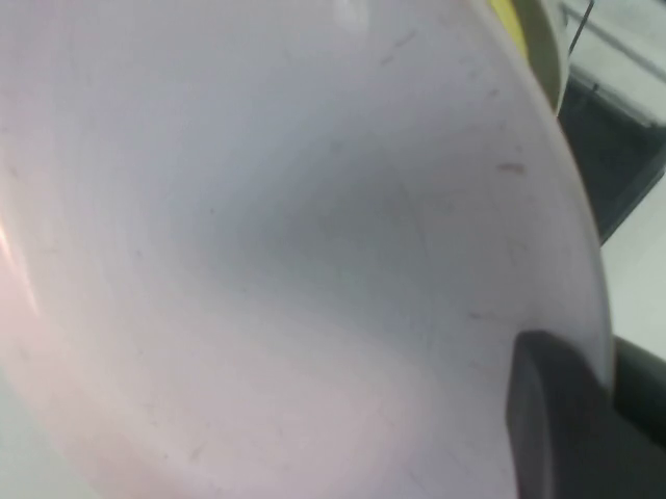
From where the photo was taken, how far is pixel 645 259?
45.5 centimetres

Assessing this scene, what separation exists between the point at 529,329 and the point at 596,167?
0.358 m

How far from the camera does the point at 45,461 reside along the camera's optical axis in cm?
40.9

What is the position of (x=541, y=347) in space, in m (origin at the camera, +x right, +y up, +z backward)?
(0.036, -0.015, -0.106)

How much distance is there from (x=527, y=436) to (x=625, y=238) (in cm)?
40.1

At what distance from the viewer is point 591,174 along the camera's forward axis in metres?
0.443

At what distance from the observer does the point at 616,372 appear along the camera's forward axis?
99mm

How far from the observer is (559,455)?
0.243 ft

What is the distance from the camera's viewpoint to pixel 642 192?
1.463 feet

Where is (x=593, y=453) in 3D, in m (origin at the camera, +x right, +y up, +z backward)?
(0.031, -0.023, -0.073)

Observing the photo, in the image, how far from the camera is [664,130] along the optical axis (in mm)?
454

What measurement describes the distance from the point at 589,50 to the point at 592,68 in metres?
0.017

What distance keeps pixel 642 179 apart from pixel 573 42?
0.125 metres

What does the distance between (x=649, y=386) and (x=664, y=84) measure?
0.454m

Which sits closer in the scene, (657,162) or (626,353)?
(626,353)

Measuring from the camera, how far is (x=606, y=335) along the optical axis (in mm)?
110

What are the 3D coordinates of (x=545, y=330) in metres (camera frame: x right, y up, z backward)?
(0.044, -0.015, -0.126)

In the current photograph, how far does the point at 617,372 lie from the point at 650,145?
410 millimetres

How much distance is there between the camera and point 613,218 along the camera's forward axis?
0.430 meters

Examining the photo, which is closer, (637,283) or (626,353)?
(626,353)
